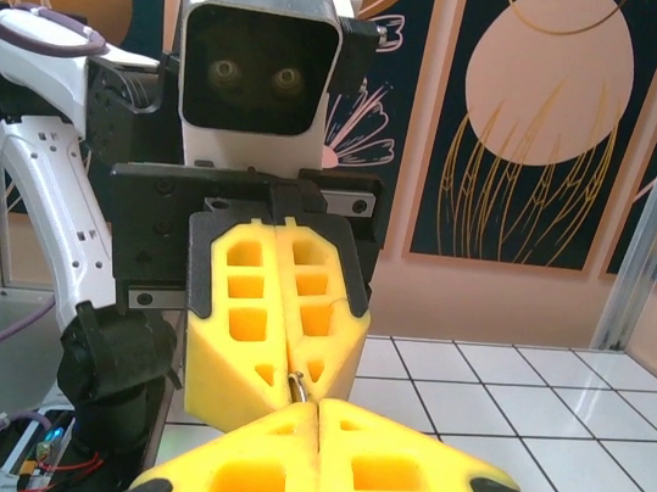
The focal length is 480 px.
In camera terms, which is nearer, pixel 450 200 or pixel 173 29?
pixel 173 29

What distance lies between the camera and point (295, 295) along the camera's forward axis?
0.133 m

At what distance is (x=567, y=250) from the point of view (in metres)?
0.810

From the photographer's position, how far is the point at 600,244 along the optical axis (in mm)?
816

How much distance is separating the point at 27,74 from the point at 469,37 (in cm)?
55.1

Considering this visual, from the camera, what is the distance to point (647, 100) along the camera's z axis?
73.7 cm

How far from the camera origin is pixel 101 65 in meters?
0.281

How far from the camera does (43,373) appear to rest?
52.8cm

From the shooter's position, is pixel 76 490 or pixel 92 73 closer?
pixel 92 73

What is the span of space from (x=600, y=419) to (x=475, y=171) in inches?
14.80

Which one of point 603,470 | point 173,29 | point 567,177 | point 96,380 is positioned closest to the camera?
point 96,380

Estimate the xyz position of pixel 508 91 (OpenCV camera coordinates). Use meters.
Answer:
(0.260, -0.223, 0.707)

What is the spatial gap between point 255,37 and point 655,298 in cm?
89.2

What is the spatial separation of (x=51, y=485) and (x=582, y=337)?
2.767ft

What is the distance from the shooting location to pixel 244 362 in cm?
11.6

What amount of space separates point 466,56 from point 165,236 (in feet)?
2.065

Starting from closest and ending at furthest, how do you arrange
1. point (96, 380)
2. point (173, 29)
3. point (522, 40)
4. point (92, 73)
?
point (92, 73), point (96, 380), point (173, 29), point (522, 40)

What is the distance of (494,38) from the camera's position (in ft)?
2.222

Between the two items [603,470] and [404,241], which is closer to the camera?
[603,470]

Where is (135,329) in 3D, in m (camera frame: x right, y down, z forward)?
(-0.160, 0.070, 0.392)

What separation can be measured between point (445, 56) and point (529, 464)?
1.720ft

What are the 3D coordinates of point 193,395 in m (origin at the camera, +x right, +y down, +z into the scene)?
(-0.037, 0.041, 0.128)

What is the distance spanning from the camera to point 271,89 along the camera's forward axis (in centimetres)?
14.2
